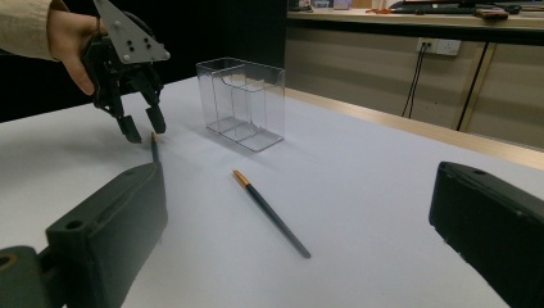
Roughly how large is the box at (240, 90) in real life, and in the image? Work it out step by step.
Actual size ≈ 12.8 cm
Endpoints: (240, 59), (240, 144)
Apparent size = 144 - 59 = 85 px
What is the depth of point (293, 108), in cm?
51.2
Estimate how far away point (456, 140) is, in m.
0.426
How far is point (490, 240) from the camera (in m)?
0.064
